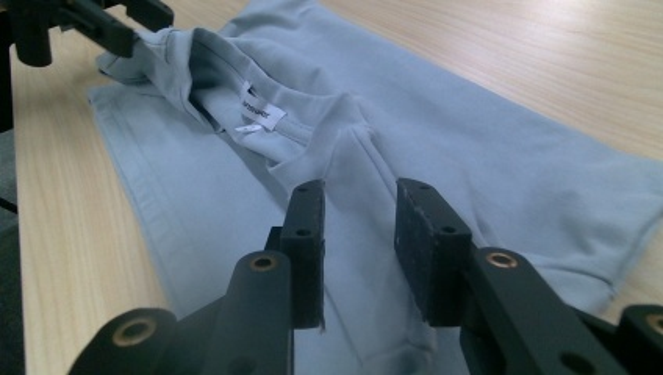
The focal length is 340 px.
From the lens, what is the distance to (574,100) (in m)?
0.21

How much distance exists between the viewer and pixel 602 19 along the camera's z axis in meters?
0.27

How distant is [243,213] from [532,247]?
0.466 ft

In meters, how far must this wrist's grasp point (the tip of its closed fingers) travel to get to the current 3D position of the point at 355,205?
0.06

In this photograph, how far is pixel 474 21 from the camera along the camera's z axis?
29.7cm

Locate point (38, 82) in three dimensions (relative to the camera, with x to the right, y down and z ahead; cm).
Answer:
(-29.7, -10.7, 34.3)

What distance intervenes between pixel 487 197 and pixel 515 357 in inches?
5.26

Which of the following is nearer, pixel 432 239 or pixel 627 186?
pixel 432 239

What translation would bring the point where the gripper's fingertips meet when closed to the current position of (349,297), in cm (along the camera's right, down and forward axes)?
(-0.1, 3.8, 2.5)

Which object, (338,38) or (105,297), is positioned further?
(338,38)

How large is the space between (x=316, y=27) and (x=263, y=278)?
11.41 inches

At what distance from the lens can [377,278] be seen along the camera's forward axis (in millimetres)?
138

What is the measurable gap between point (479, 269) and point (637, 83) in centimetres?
23.8

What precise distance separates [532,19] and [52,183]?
391mm

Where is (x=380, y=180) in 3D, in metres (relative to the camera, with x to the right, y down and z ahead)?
(0.024, -0.003, 0.165)

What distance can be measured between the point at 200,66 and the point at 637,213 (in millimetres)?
264

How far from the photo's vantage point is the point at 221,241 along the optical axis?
0.18 meters

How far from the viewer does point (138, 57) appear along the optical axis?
257 mm

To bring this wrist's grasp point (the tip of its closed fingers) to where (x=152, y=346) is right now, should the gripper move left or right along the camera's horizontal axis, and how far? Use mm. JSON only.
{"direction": "left", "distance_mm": 36}

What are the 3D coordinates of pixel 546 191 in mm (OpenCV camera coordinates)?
(105, 2, 165)

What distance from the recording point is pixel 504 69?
0.801 ft

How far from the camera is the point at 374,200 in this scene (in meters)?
0.16

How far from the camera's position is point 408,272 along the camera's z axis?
9.4 cm

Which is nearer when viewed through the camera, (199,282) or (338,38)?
(199,282)

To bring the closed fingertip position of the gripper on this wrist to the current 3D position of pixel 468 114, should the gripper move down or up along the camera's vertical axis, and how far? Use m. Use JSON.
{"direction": "up", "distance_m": 0.052}

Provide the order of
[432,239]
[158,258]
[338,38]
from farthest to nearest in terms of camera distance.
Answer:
[338,38] > [158,258] > [432,239]

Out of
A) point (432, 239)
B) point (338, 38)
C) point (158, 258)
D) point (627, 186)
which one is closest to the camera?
point (432, 239)
